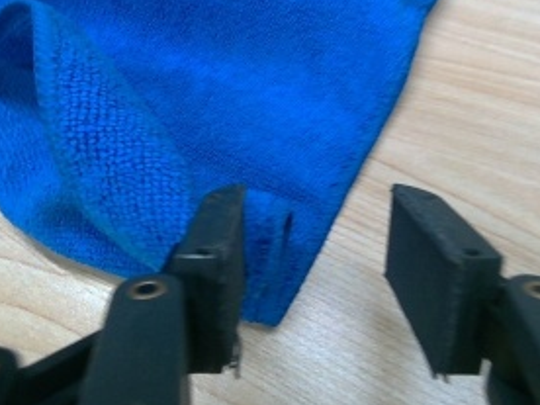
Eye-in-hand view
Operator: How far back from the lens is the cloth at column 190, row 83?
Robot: 6.8 inches
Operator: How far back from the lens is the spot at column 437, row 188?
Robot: 5.6 inches
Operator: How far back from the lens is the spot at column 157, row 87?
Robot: 6.9 inches
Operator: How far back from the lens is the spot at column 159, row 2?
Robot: 7.1 inches
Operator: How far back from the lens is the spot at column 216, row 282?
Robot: 2.8 inches
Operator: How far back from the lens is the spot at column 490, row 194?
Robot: 5.5 inches
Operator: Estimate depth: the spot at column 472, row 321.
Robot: 2.8 inches
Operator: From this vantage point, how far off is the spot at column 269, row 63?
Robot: 6.8 inches
